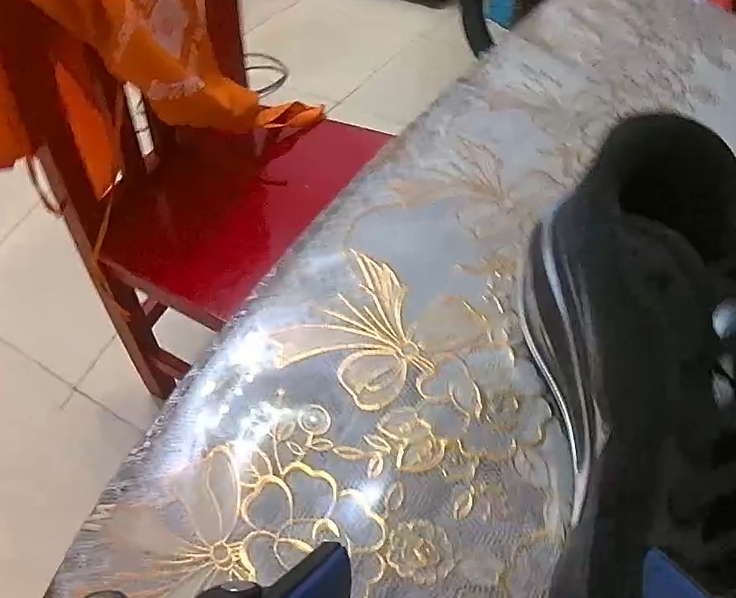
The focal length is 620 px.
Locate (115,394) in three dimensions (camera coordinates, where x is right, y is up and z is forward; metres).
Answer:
(-0.482, -0.157, 1.085)

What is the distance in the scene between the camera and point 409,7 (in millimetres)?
2023

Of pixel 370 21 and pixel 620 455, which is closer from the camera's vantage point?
pixel 620 455

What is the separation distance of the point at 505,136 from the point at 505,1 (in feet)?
5.80

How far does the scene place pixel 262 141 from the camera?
2.955 ft

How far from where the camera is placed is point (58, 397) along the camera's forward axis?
3.529 ft

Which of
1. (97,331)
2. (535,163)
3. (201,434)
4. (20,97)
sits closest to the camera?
(201,434)

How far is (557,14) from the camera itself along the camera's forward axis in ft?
1.66

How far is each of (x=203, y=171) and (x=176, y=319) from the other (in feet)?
1.20

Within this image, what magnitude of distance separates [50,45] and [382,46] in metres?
1.40

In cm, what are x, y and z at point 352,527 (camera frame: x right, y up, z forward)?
(-0.8, -8.8, 23.0)

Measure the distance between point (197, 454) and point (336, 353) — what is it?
7.7cm

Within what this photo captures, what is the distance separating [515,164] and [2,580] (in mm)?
1039

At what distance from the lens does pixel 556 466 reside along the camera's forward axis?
246 mm

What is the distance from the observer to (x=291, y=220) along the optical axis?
2.649 feet

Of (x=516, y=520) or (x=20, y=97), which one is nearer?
(x=516, y=520)

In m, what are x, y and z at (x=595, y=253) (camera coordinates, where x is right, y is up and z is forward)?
(0.079, 0.017, 0.206)

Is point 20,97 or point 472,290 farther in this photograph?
point 20,97

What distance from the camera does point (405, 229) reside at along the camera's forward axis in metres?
0.33

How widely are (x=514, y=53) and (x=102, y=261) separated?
58.2 centimetres

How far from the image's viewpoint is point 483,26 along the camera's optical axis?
1638 mm

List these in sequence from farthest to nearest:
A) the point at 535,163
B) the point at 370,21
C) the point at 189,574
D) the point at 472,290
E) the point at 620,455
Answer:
the point at 370,21
the point at 535,163
the point at 472,290
the point at 189,574
the point at 620,455

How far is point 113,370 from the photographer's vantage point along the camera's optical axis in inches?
43.97
